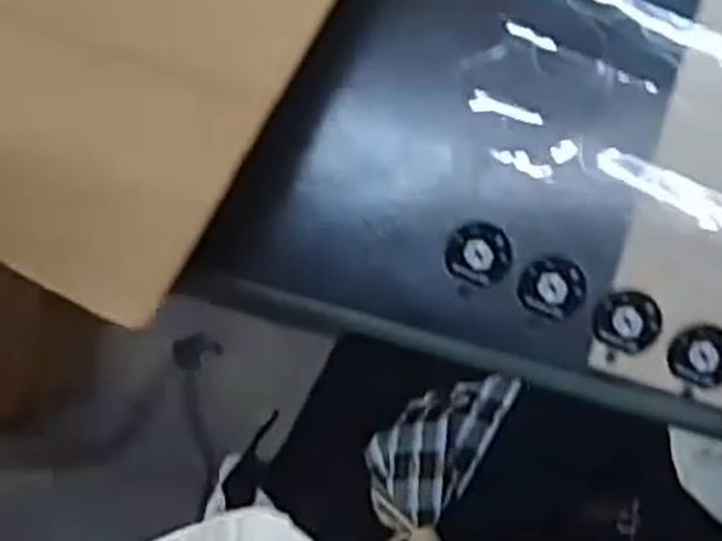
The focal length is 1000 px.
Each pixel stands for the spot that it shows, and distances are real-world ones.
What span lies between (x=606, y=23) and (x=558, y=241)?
79mm

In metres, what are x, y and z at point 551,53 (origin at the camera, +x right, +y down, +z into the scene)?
(0.068, -0.077, 0.353)

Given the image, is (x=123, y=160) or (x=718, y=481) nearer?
(x=123, y=160)

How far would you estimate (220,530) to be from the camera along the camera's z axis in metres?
0.353

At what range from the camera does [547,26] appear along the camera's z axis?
1.160 feet

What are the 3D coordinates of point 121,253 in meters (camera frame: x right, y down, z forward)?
(-0.080, -0.006, 0.336)

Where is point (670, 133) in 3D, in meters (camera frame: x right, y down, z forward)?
(0.110, -0.049, 0.352)

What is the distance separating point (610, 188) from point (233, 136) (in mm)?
134

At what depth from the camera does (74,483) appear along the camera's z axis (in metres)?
1.176

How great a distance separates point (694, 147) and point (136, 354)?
91.8 centimetres

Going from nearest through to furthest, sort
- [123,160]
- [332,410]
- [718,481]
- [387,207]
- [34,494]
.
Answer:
1. [123,160]
2. [387,207]
3. [718,481]
4. [332,410]
5. [34,494]

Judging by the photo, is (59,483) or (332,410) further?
(59,483)

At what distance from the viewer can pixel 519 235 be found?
0.357m

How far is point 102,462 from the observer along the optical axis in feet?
3.881

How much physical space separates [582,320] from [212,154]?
144 millimetres

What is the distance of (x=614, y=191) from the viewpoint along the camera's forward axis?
1.146 feet

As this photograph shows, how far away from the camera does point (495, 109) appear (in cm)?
35.2

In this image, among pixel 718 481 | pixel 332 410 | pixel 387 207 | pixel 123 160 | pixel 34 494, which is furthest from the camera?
pixel 34 494

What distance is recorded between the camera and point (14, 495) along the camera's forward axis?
116.3cm

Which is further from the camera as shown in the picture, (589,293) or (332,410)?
(332,410)

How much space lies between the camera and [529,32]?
35.3 cm

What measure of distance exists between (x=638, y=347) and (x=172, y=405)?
3.017ft

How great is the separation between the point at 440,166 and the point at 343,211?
3.9 cm
